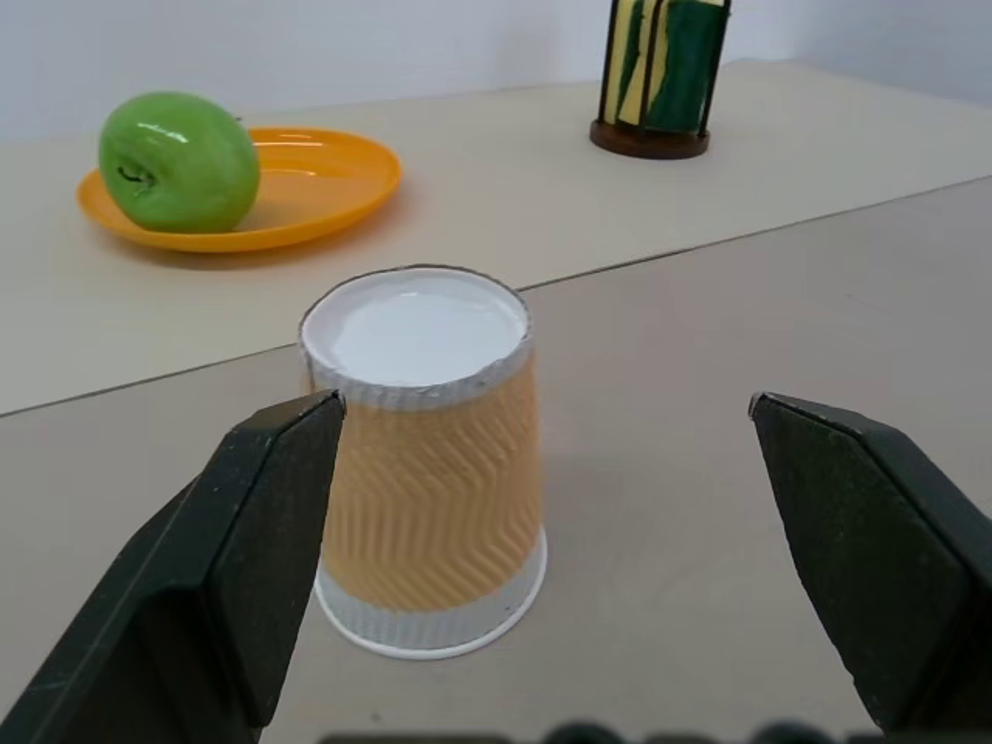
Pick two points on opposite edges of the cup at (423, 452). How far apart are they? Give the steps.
Actual size ≈ 10.7 cm
Edge pixels: (412, 267), (437, 657)
Apparent size = √((437 − 412)² + (657 − 267)²) = 391 px
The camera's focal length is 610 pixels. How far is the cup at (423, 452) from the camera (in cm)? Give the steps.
Depth = focal length × actual size / apparent size = 610 × 10.7 / 391 = 16.7 cm
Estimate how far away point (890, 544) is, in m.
0.068
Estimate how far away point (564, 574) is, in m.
0.188
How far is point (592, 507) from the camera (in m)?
0.209
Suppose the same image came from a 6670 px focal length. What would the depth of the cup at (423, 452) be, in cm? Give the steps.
Depth = focal length × actual size / apparent size = 6670 × 10.7 / 391 = 182.5 cm
